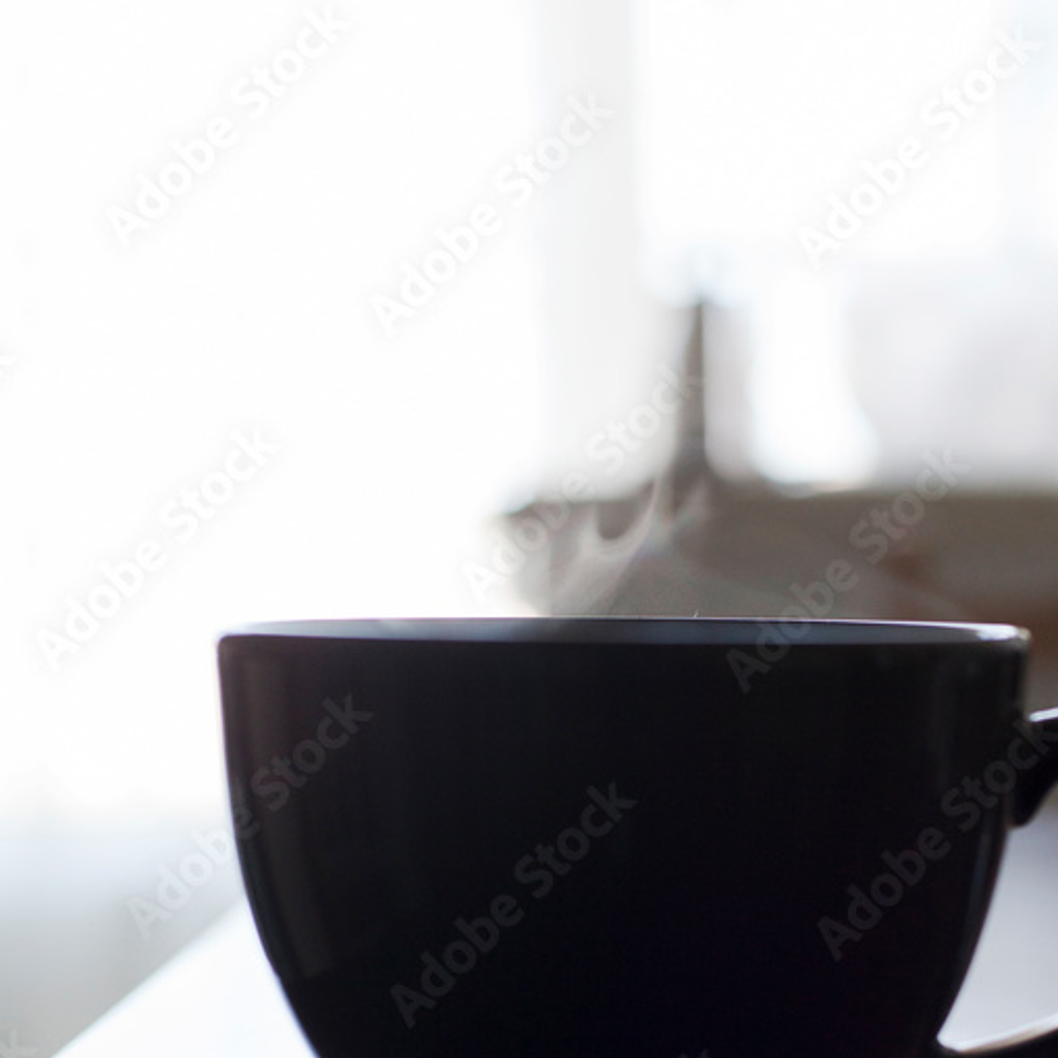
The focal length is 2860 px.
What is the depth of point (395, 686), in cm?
34.9
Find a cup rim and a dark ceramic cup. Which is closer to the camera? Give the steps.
Cup rim: at (637, 628), depth ~ 42.4 cm
Dark ceramic cup: at (662, 886), depth ~ 35.1 cm
Compare the depths: 35.1 < 42.4
Closer to the camera: dark ceramic cup
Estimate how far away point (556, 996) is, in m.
0.354
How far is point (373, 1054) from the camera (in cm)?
36.5
